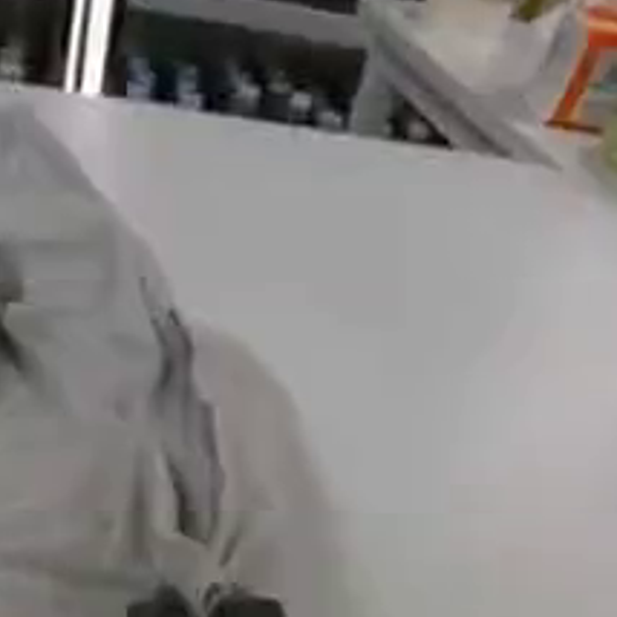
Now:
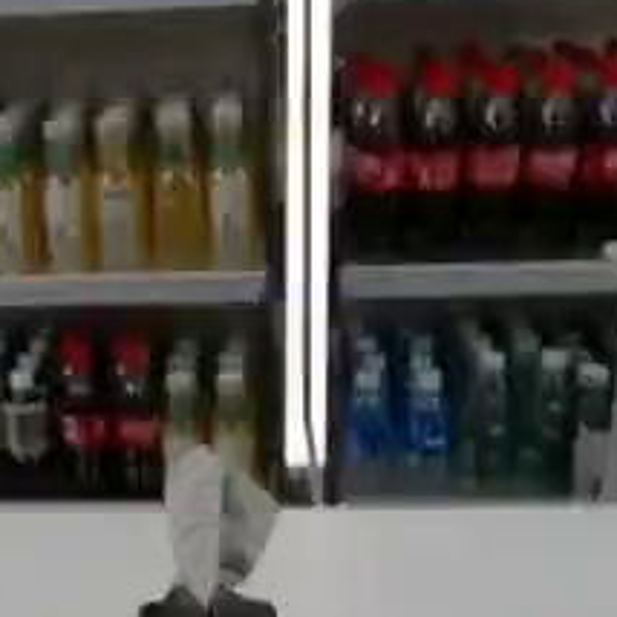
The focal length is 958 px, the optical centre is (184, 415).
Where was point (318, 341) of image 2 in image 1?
[98, 36]
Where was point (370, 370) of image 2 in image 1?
[141, 84]
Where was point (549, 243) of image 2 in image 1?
out of view
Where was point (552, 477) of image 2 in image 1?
hidden
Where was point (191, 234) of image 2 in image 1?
out of view
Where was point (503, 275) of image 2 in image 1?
[270, 10]
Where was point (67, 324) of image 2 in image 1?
out of view
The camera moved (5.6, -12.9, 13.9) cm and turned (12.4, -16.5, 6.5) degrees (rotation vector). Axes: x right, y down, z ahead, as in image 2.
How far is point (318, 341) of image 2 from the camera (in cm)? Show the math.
Match in image 1: (98, 36)
Lens distortion: small
Without the rotation = (98, 36) rotated by (-12.4, 16.5, -6.5) degrees = (345, 254)
Parallax in y = 254 - 341 = -87 px
Pixels from centre = 254 - 415 = -161 px
Depth = (focal length * move down - pixels from centre * move ahead) / parallax = (958 * (-12.9) - (-161) * 13.9) / (-87) = (-12358.2 - (-2237.9)) / (-87) = -10120.3 / (-87) = 116.3 cm
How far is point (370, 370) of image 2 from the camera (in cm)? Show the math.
Match in image 1: (141, 84)
Lens distortion: small
Without the rotation = (141, 84) rotated by (-12.4, 16.5, -6.5) degrees = (392, 290)
Parallax in y = 290 - 370 = -80 px
Pixels from centre = 290 - 415 = -125 px
Depth = (focal length * move down - pixels from centre * move ahead) / parallax = (958 * (-12.9) - (-125) * 13.9) / (-80) = (-12358.2 - (-1737.5)) / (-80) = -10620.7 / (-80) = 132.8 cm
